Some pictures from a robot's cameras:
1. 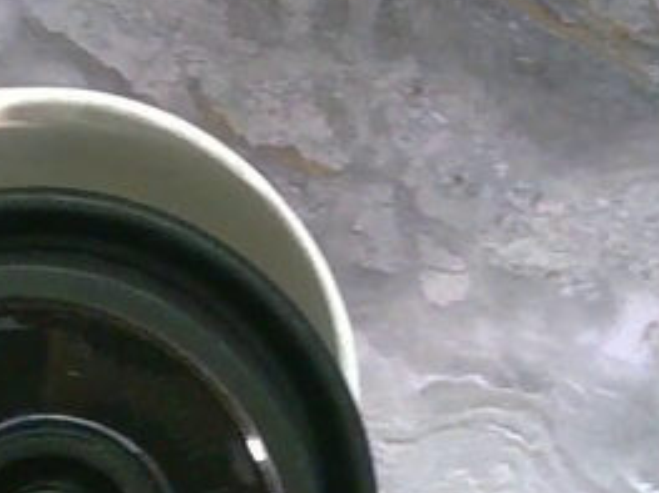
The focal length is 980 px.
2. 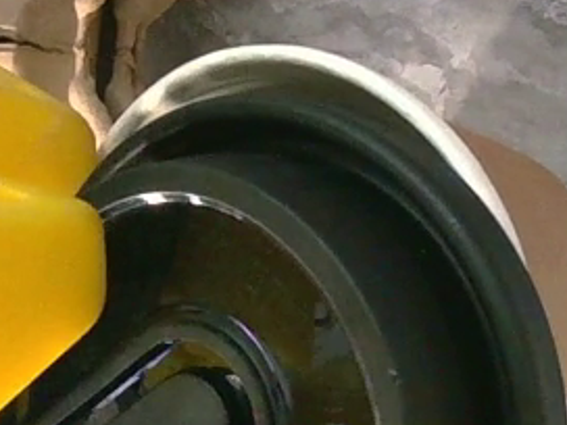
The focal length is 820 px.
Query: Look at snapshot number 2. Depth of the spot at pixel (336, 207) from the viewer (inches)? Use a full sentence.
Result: The distance between the camera and the spot at pixel (336, 207) comes out to 4 inches.
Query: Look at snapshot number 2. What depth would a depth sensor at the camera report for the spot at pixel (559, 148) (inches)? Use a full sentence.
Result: From the lens, the spot at pixel (559, 148) is about 7 inches away.
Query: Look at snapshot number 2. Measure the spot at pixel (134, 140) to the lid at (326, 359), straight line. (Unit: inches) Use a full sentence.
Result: The segment joining the spot at pixel (134, 140) and the lid at (326, 359) has a length of 2 inches.
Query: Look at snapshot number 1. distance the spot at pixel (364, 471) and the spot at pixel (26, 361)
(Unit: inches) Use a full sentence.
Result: Taking depth into account, the spot at pixel (364, 471) and the spot at pixel (26, 361) are 2 inches apart.
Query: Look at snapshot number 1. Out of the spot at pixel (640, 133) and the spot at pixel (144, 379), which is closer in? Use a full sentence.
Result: Of the spot at pixel (640, 133) and the spot at pixel (144, 379), the lower depth value goes to the spot at pixel (144, 379).
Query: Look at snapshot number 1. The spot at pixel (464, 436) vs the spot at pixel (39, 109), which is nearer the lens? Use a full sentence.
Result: The nearer to the camera, of the spot at pixel (464, 436) and the spot at pixel (39, 109), is the spot at pixel (39, 109).
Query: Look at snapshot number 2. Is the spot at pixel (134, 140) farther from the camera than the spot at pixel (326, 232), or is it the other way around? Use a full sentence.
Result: Of the spot at pixel (134, 140) and the spot at pixel (326, 232), the camera is farther from the spot at pixel (134, 140).
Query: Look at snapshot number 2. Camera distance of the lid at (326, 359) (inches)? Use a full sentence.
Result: Relative to the camera, the lid at (326, 359) sits at a depth of 4 inches.
